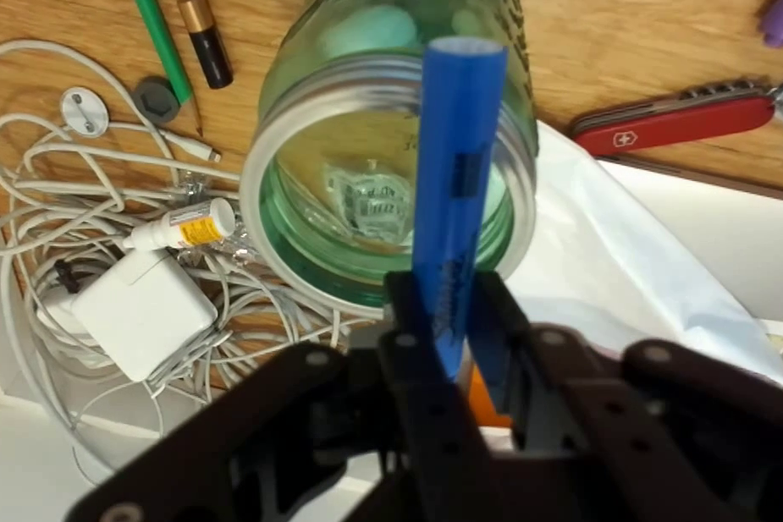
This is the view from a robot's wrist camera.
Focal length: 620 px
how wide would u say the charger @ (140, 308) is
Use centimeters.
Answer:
approx. 8 centimeters
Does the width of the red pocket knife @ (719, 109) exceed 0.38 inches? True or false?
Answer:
true
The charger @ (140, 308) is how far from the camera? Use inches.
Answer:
approx. 16 inches
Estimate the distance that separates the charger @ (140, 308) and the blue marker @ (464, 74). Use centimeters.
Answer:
approx. 33 centimeters
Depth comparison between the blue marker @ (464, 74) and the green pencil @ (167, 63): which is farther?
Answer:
the green pencil
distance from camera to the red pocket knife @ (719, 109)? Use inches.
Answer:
approx. 12 inches
